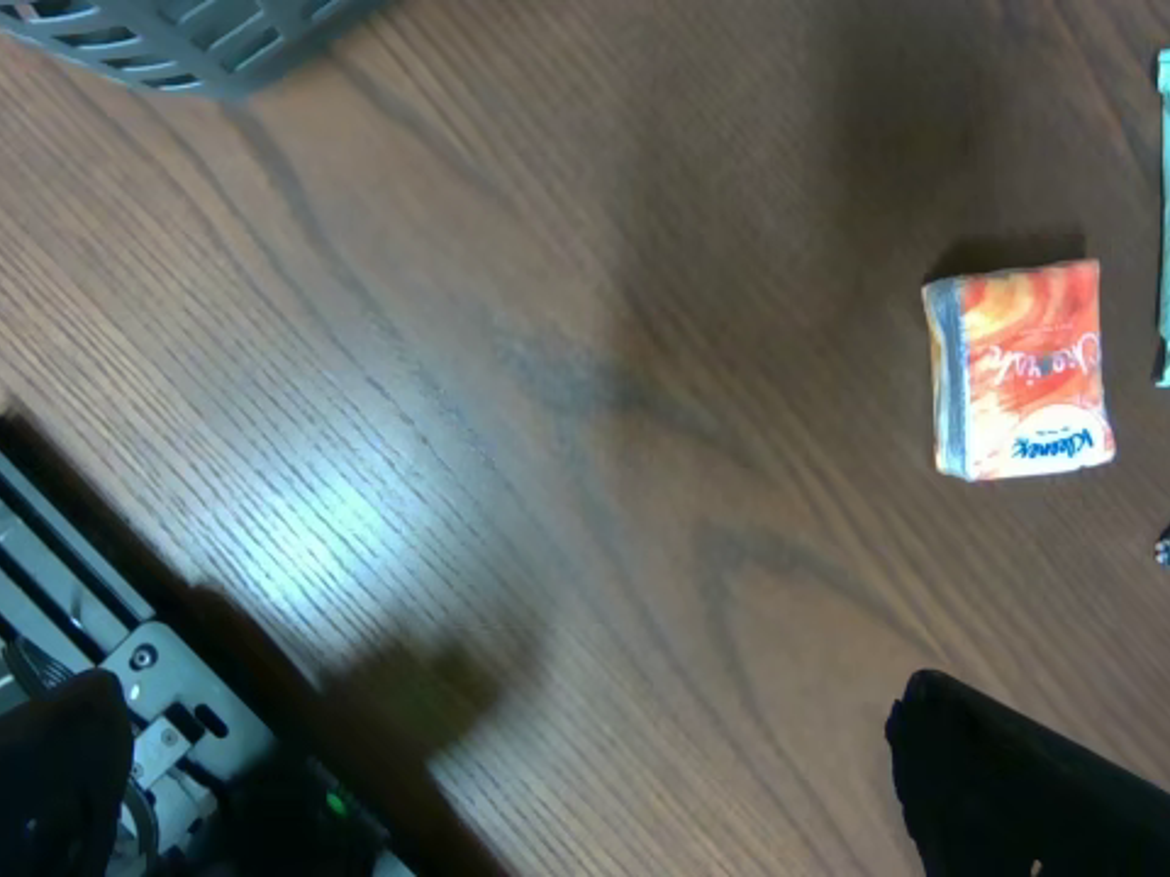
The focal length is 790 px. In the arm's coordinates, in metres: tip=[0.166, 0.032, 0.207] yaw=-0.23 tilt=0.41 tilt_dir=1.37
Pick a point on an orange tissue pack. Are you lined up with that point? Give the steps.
Orange tissue pack: at (1015, 320)
Spot straight below the gripper: (507, 497)
Error right in the picture: about 0.175 m
Error up in the picture: about 0.069 m
Picture right, in the arm's axes = (cos(yaw), sin(yaw)) = (cos(-0.23), sin(-0.23)) = (0.974, -0.228)
Picture up, in the arm's axes = (-sin(yaw), cos(yaw)) = (0.228, 0.974)
Move = error right * picture right + error up * picture up = 0.175 * (0.974, -0.228) + 0.069 * (0.228, 0.974) = (0.186, 0.027) m
Target = tip + move = (0.166, 0.032) + (0.186, 0.027) = (0.352, 0.059) m
Distance to move = sqrt(0.186^2 + 0.027^2) = 0.188 m
Lined up (within 0.02 m)? 0.188 >= 0.02, so no
